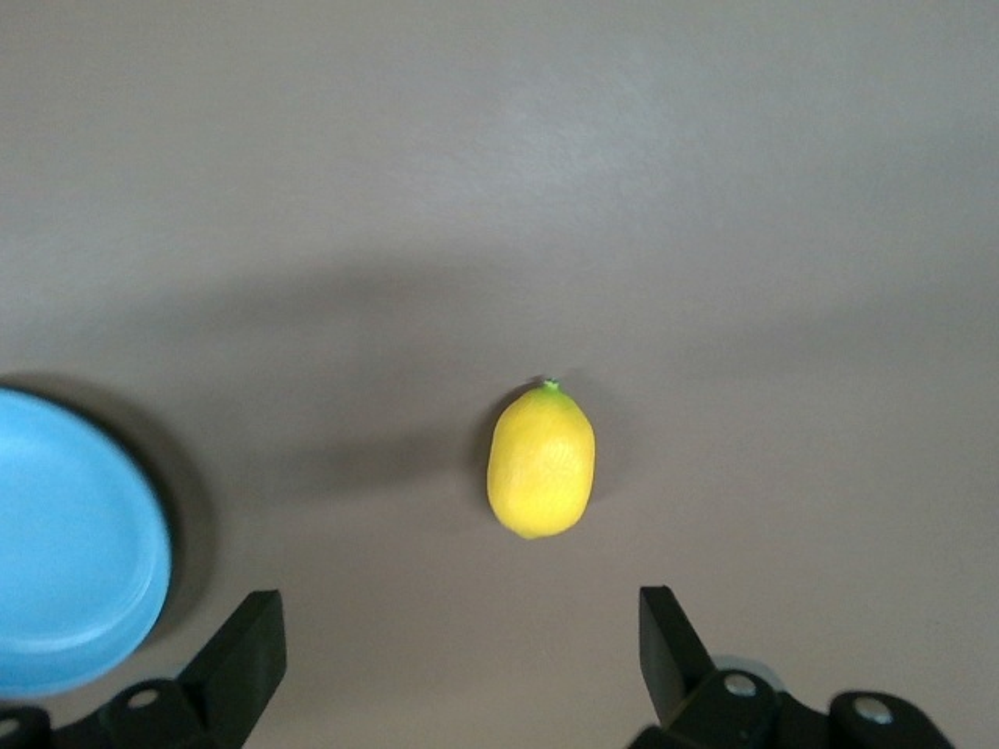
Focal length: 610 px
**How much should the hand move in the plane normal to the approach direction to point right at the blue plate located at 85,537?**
Left by 10 inches and down by 3 inches

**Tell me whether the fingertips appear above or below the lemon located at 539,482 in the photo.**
Below

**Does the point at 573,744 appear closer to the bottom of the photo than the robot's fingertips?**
Yes

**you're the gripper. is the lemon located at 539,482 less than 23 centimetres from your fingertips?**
Yes

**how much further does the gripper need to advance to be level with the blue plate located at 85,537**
Around 8 inches

